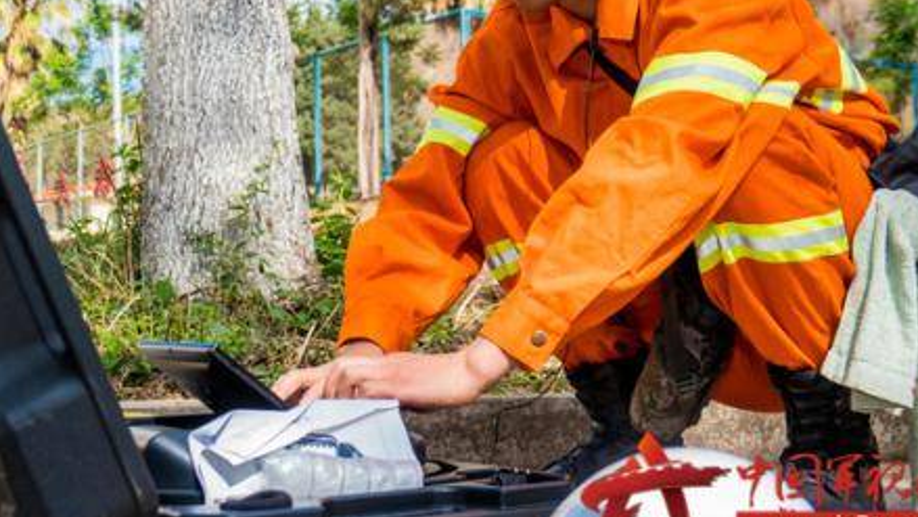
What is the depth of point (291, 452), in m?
1.570
